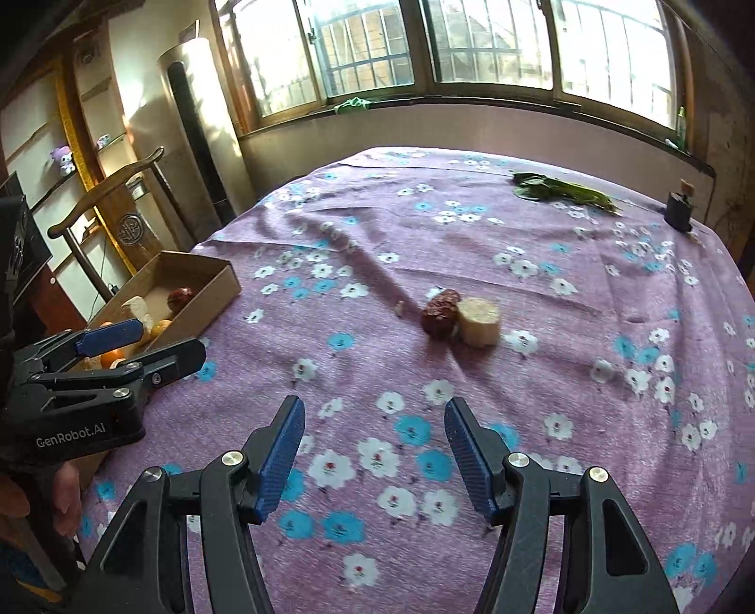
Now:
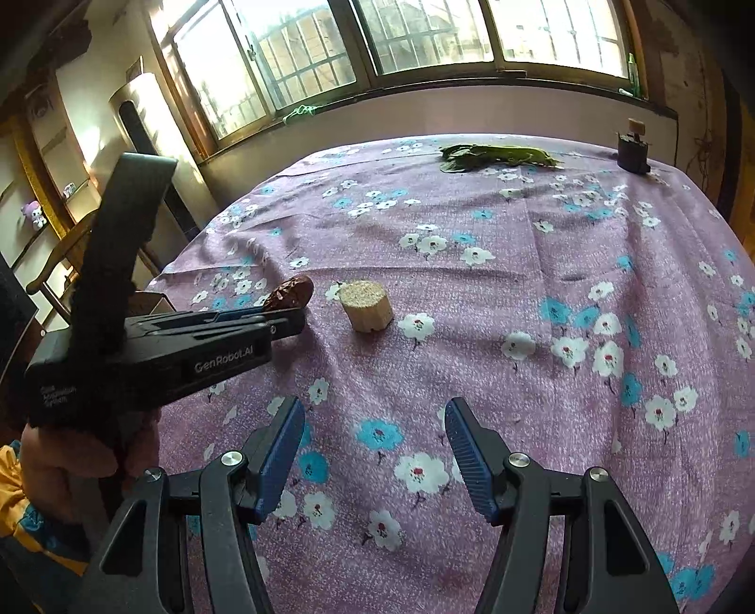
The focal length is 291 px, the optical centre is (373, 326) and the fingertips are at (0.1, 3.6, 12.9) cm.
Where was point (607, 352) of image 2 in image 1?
[666, 385]
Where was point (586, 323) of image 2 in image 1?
[648, 360]
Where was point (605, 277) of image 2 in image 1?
[661, 324]
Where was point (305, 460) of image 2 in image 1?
[425, 458]
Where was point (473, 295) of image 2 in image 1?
[564, 322]
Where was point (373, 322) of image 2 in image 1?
[491, 337]
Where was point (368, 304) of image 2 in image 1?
[489, 322]
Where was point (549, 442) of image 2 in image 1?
[628, 450]
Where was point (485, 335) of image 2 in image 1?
[579, 359]
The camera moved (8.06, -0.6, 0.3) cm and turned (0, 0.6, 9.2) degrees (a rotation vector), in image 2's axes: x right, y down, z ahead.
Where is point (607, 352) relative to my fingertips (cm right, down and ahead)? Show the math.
Same point in image 1: (666, 385)
Lens distortion: too large to triangulate
Depth: about 11.9 cm
Right of the camera: about 12.7 cm
Down from the camera: about 1.4 cm
From the fingertips = (right, down, depth) - fingertips = (12.7, 1.4, 11.9) - (0.1, 3.6, 12.9) = (12.6, -2.2, -1.0) cm
If I closed now, would that point be between the fingertips? no
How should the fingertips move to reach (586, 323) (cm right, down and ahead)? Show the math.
Same point in image 1: (648, 360)
Lens distortion: too large to triangulate
Depth: about 14.9 cm
Right of the camera: about 13.7 cm
Down from the camera: about -0.2 cm
From the fingertips = (right, down, depth) - fingertips = (13.7, -0.2, 14.9) - (0.1, 3.6, 12.9) = (13.6, -3.8, 2.0) cm
If I closed now, would that point be between the fingertips? no
